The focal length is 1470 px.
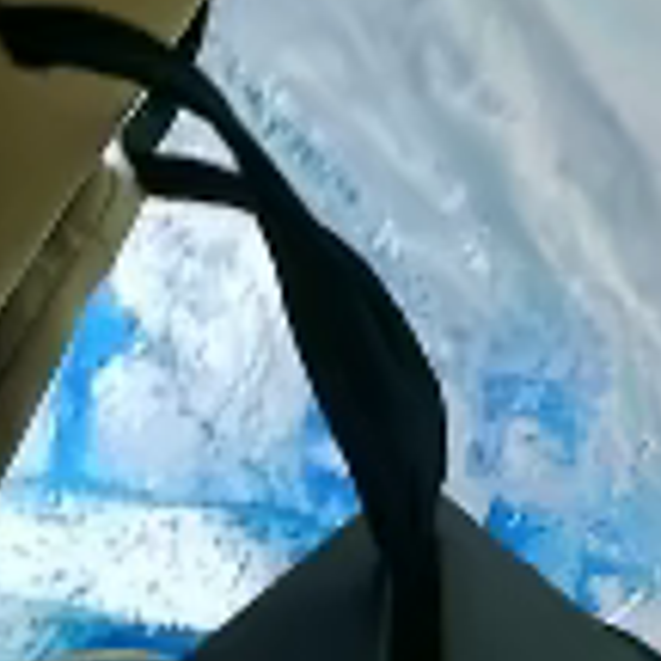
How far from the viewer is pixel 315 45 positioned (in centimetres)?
42.4

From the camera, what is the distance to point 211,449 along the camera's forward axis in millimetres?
378

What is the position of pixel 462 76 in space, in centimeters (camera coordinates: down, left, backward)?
(-7.8, -4.0, -44.7)

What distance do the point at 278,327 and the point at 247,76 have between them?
0.073m

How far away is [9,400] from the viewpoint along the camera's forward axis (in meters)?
0.332

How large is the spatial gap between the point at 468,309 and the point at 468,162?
46 mm

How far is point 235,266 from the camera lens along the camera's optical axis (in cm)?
39.0

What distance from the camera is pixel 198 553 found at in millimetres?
373

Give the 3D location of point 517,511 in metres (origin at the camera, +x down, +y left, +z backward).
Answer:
(0.053, -0.054, -0.427)

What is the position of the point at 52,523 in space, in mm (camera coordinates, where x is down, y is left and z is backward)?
(46, 66, -355)

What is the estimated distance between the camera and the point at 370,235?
42.1 cm

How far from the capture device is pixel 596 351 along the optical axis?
45.2 cm

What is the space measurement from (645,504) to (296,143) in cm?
15.4

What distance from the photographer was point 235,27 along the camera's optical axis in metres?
0.413

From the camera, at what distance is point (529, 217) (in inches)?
17.67

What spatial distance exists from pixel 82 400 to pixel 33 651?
60 millimetres

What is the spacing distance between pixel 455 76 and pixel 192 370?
13.2cm

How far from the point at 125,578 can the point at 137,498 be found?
19 mm
